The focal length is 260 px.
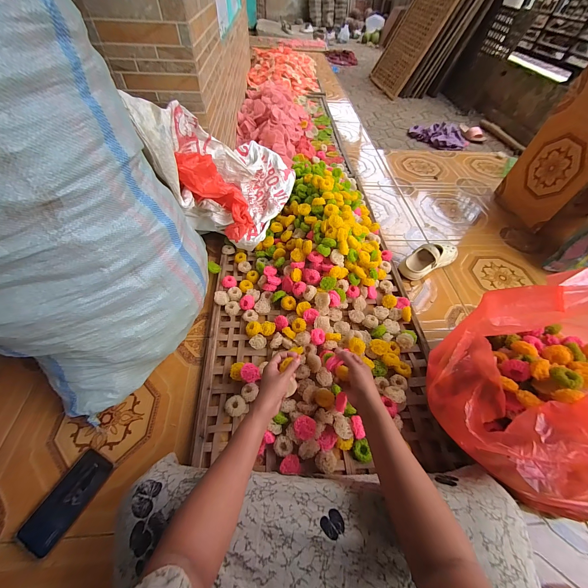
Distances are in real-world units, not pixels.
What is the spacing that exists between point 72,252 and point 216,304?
413mm

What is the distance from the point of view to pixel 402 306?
783mm

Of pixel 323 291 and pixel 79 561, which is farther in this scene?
pixel 323 291

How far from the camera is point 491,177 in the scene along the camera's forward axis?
4.527 ft

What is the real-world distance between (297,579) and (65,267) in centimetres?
56.2

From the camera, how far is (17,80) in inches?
10.57

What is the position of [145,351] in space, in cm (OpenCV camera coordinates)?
(-32.1, 12.3, 55.3)

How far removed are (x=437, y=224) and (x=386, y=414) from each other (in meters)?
0.948

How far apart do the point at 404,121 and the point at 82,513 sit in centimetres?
277.1

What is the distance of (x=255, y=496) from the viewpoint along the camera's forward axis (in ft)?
1.393

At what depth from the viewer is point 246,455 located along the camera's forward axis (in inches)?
16.56

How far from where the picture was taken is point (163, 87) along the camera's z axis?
2.227 ft

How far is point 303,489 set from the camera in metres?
0.437

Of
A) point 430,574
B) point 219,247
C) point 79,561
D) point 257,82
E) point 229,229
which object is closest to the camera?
point 430,574

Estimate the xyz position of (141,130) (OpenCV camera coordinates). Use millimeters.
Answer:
(-314, -337, 521)

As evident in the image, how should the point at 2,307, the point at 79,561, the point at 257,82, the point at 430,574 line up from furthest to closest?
1. the point at 257,82
2. the point at 79,561
3. the point at 2,307
4. the point at 430,574

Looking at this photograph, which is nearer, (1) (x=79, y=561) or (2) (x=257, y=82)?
(1) (x=79, y=561)

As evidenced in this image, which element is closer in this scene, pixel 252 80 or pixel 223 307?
pixel 223 307

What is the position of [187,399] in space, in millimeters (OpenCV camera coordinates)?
(-258, 252, 620)

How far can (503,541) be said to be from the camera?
0.393 meters

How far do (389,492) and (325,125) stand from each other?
6.229ft

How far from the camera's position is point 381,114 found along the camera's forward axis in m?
2.217

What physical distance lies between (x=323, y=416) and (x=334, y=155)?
4.497 ft
